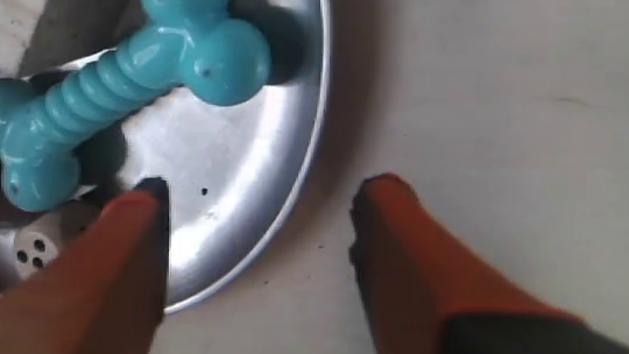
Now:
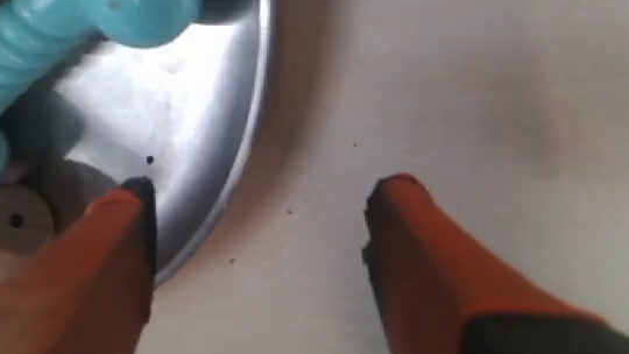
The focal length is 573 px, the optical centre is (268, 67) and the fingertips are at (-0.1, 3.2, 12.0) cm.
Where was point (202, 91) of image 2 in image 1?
[259, 138]
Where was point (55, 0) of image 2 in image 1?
[152, 59]
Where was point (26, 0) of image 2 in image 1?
[128, 56]
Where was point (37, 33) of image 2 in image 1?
[134, 84]
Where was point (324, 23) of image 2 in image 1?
[369, 80]
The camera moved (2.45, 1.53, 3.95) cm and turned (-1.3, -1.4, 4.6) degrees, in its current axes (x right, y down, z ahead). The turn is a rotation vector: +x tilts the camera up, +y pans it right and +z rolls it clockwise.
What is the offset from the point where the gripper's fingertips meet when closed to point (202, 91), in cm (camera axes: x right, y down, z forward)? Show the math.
In image 1: (259, 138)
Lens distortion: small
Corrected for the turn = (259, 138) rotated by (1.3, 1.4, -4.6) degrees = (278, 125)
Parallax in x = 278 − 202 = 76 px
Pixels from centre = 278 − 268 = 10 px
Depth = (focal length × move right − pixels from centre × move ahead) ÷ parallax = (573 × 2.45 − 10 × 3.95) ÷ 76 = (1403.85 − 39.5) ÷ 76 = 1364.35 ÷ 76 = 18.0 cm
Right of the camera = (x − centre x) × depth ÷ focal length = (202 − 268) × 18.0 ÷ 573 = -2.1 cm
Down from the camera = (y − centre y) × depth ÷ focal length = (91 − 67) × 18.0 ÷ 573 = 0.8 cm
From the fingertips = (right, down, depth) − fingertips = (-2.1, 0.8, 18.0) − (-0.1, 3.2, 12.0) = (-2.0, -2.4, 6.0) cm
If I closed now, would that point be between the fingertips? no
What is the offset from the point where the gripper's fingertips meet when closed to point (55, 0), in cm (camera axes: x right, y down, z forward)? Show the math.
In image 1: (152, 59)
Lens distortion: small
Corrected for the turn = (152, 59) rotated by (1.3, 1.4, -4.6) degrees = (166, 55)
Parallax in x = 166 − 55 = 111 px
Pixels from centre = 166 − 268 = -102 px
Depth = (focal length × move right − pixels from centre × move ahead) ÷ parallax = (573 × 2.45 − (-102) × 3.95) ÷ 111 = (1403.85 − (-402.9)) ÷ 111 = 1806.75 ÷ 111 = 16.3 cm
Right of the camera = (x − centre x) × depth ÷ focal length = (55 − 268) × 16.3 ÷ 573 = -6.1 cm
Down from the camera = (y − centre y) × depth ÷ focal length = (0 − 67) × 16.3 ÷ 573 = -1.9 cm
From the fingertips = (right, down, depth) − fingertips = (-6.1, -1.9, 16.3) − (-0.1, 3.2, 12.0) = (-6.0, -5.1, 4.3) cm
If I closed now, would that point be between the fingertips? no
